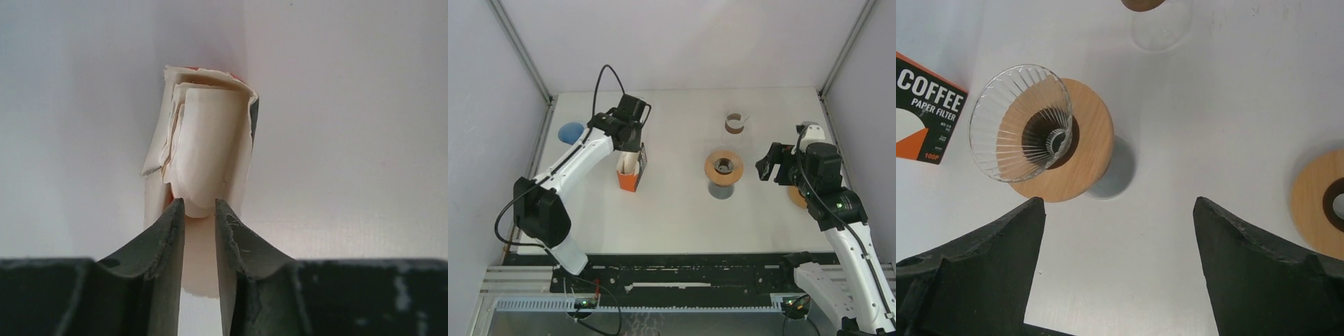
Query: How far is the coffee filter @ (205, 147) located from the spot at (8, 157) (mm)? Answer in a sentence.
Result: The vector from the coffee filter @ (205, 147) to the spot at (8, 157) has a length of 266 millimeters.
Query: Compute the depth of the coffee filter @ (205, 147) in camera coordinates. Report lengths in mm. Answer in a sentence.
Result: The image puts the coffee filter @ (205, 147) at a depth of 186 millimeters.
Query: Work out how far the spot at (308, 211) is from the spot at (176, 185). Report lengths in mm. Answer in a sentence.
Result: In the real scene, the spot at (308, 211) and the spot at (176, 185) are separated by 176 millimeters, point to point.
